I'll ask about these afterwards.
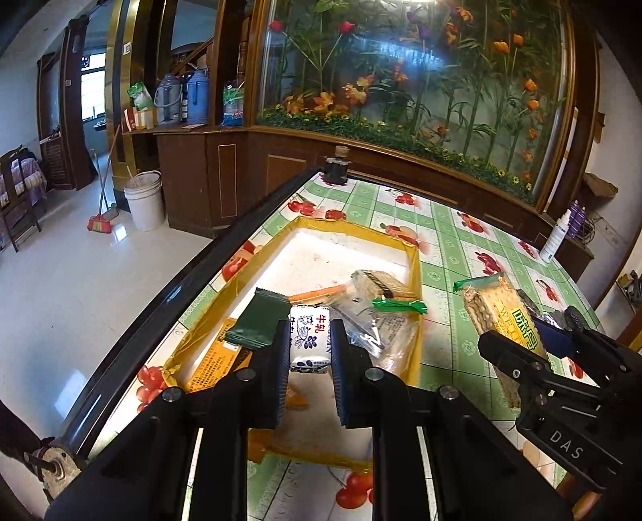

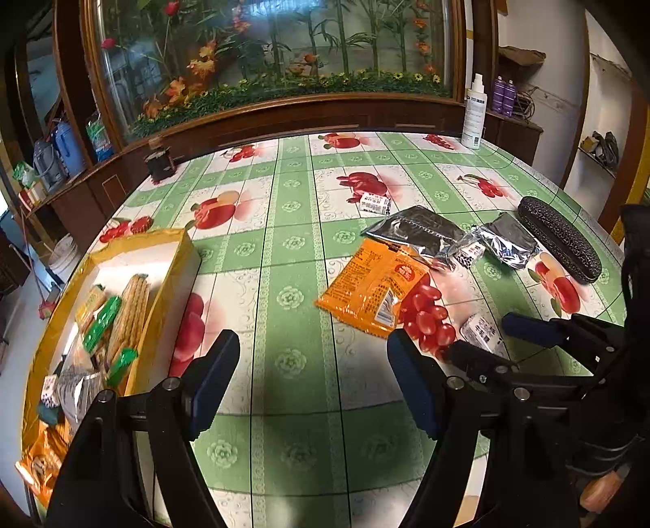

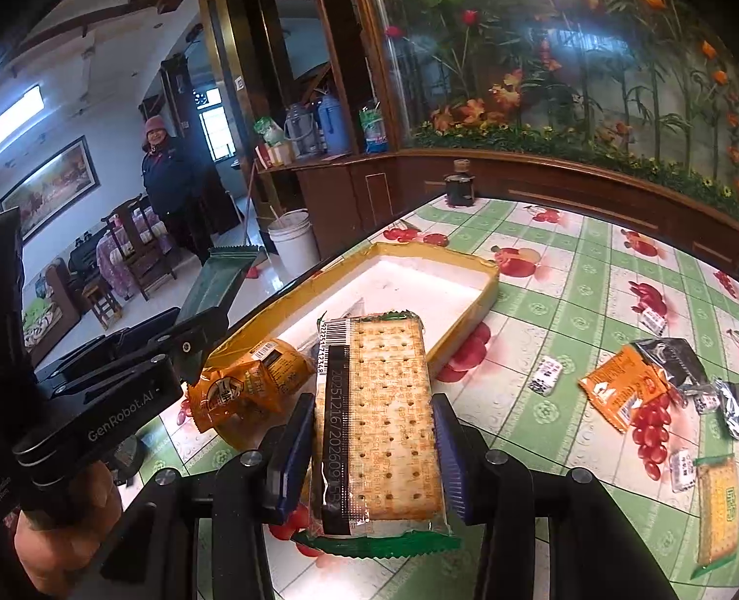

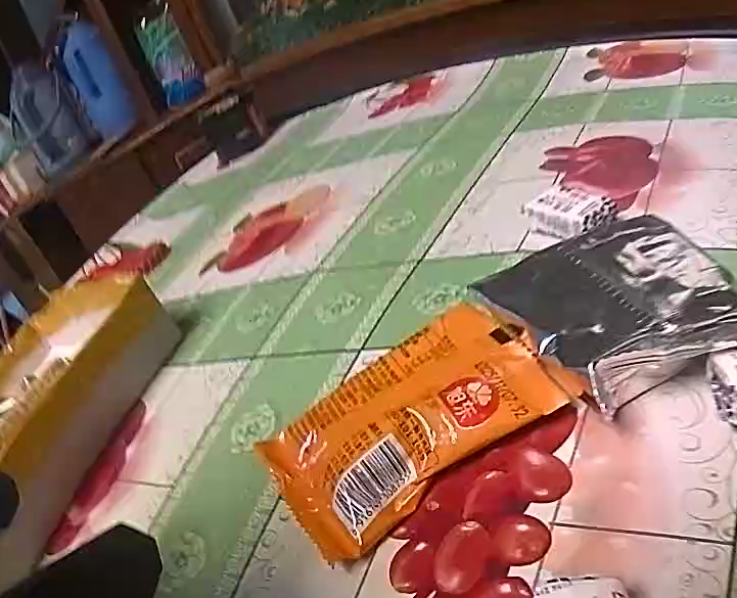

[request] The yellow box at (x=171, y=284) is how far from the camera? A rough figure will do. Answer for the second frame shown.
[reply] 181 mm.
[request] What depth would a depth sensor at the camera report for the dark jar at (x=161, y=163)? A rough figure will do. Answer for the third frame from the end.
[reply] 408 mm.
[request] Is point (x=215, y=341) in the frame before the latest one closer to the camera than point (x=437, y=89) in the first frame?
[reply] Yes.
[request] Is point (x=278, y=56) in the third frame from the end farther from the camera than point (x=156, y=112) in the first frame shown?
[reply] No.
